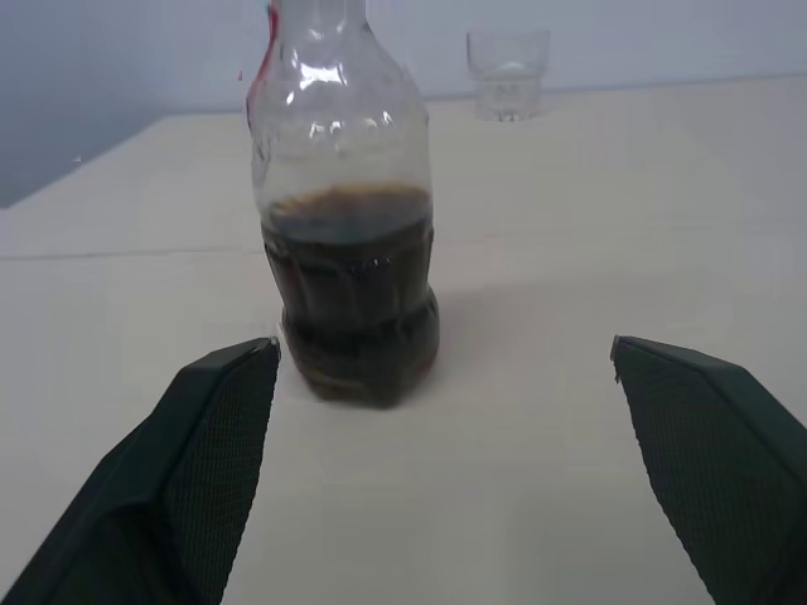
On the screen, to get to the bottle, which vertical direction does the drink need to take?
up

Is the drink too wide to grasp if the fingers open to 8 cm? True or false?
false

